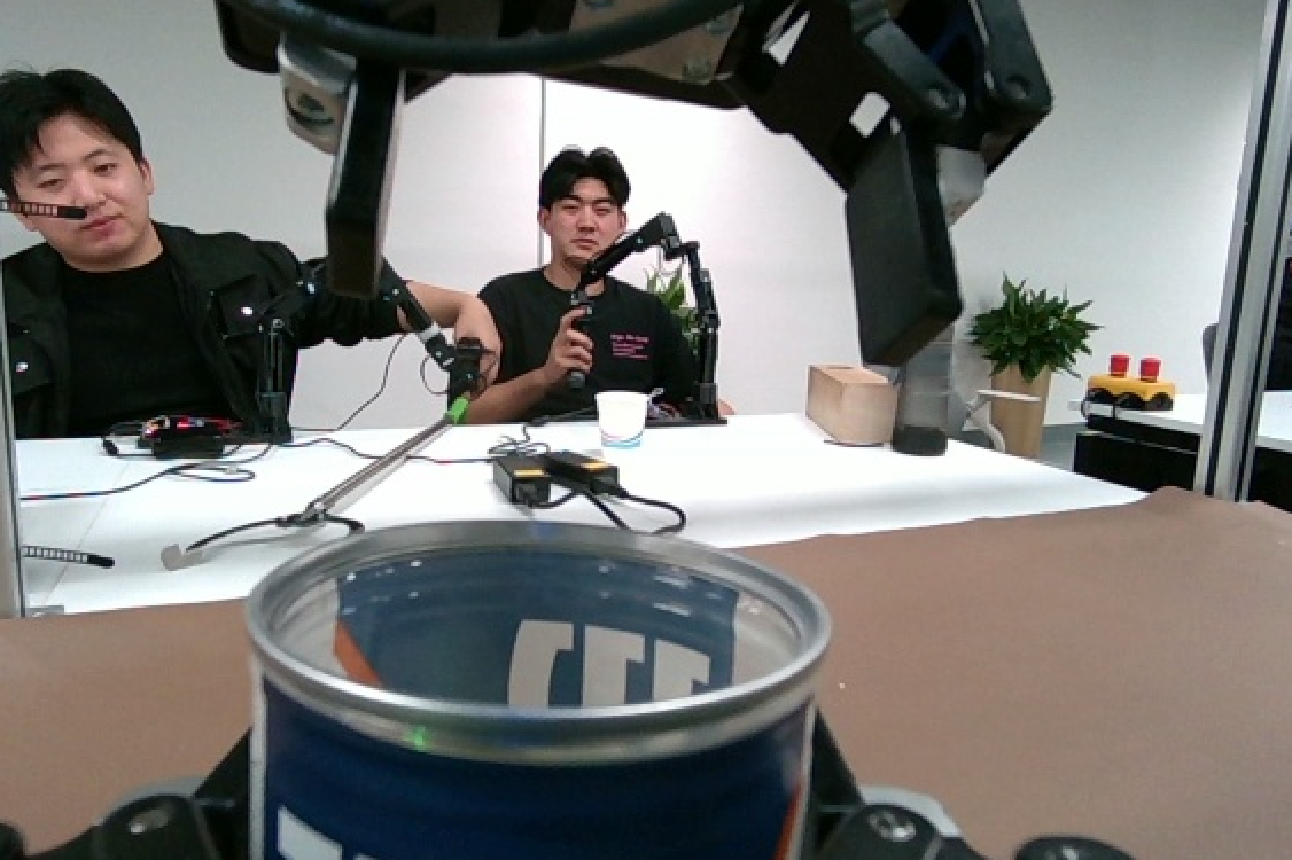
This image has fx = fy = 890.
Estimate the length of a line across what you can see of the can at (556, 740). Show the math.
Real size ≈ 6.9 cm
Opposite edges: (253, 740), (806, 740)
Size in pixels = 806 − 253 = 553 px
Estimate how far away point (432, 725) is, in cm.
9.3
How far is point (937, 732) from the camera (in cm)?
48.9
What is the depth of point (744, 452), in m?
1.246
